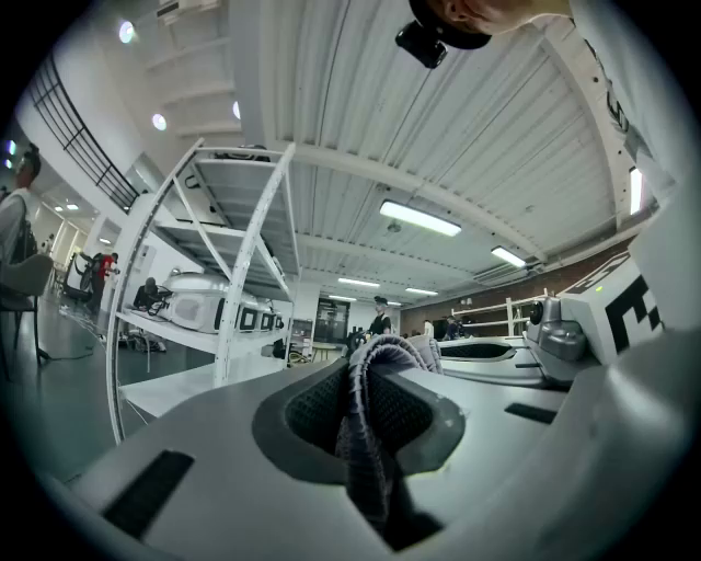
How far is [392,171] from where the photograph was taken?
63.81 inches

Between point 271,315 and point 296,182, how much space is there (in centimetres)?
172.5

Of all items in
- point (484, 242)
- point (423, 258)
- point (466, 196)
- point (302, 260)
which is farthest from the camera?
point (302, 260)

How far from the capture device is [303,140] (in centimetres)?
140.7

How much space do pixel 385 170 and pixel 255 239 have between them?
1.631 meters

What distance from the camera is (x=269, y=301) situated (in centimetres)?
224.5

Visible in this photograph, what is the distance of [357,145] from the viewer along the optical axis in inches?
56.52

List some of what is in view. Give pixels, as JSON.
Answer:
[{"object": "clothing", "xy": [360, 425]}]

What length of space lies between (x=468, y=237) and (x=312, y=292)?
4.838m

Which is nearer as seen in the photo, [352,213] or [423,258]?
[352,213]

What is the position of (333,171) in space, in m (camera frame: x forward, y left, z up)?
(1.802, 0.226, 1.296)

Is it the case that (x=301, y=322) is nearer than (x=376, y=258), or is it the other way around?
(x=376, y=258)

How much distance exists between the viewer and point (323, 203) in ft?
7.766

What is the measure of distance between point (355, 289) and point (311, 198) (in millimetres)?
3385

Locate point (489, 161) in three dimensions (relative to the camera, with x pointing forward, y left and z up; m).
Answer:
(1.259, -1.484, 1.263)

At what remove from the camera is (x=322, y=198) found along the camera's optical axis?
2.271 m

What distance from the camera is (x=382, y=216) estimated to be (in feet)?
8.247

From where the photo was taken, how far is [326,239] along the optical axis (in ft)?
10.918
